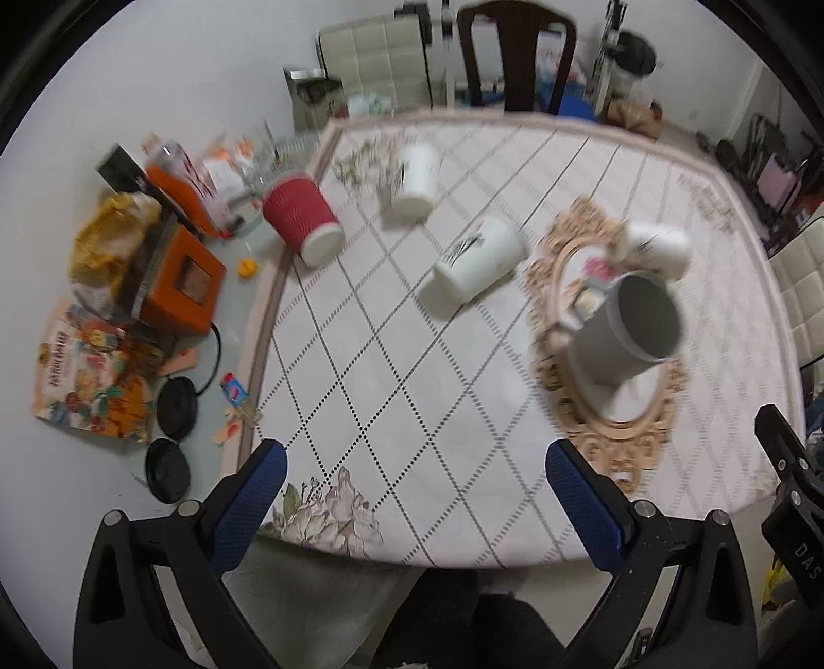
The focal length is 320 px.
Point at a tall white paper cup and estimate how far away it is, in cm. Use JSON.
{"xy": [662, 249], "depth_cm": 27.5}
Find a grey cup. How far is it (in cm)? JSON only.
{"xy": [648, 312], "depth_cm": 23.6}
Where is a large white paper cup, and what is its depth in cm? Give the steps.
Pixel: (476, 261)
Opposite edges: (463, 237), (497, 279)
Apparent span = √((497 − 463)² + (279 − 237)²) = 54 px
Actual span ≈ 5.3 cm
Depth = focal length × actual span ÷ apparent span = 320 × 5.3 ÷ 54 = 31.4 cm
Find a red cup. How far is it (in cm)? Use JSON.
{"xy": [296, 207], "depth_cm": 33.0}
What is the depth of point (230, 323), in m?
0.375
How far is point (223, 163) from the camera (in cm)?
42.8
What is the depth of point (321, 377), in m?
0.329
